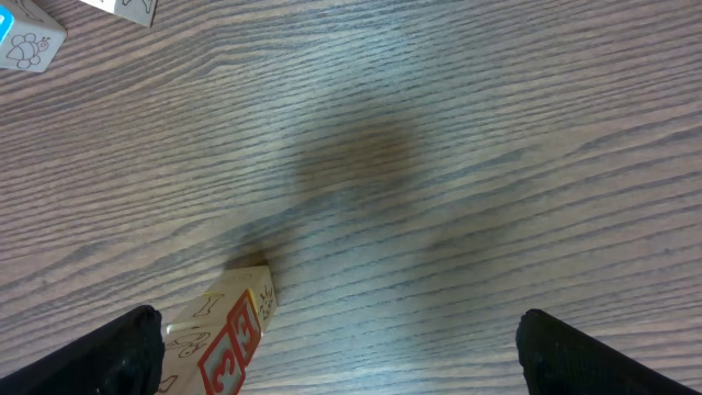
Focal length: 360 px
| closer_to_gripper the tower at (223, 328) or the loose cube at (26, 40) | the tower |
